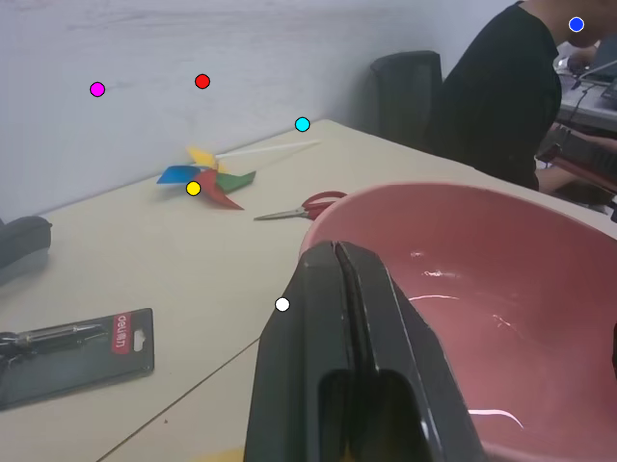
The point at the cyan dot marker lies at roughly 93.8cm from the camera.
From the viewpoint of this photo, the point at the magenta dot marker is 57.2cm away.
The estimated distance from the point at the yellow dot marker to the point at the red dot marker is 21.5cm.
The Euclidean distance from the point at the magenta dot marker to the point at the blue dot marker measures 94.8cm.
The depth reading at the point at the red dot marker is 69.4cm.
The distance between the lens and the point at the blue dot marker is 79.9cm.
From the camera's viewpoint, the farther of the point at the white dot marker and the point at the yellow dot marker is the point at the yellow dot marker.
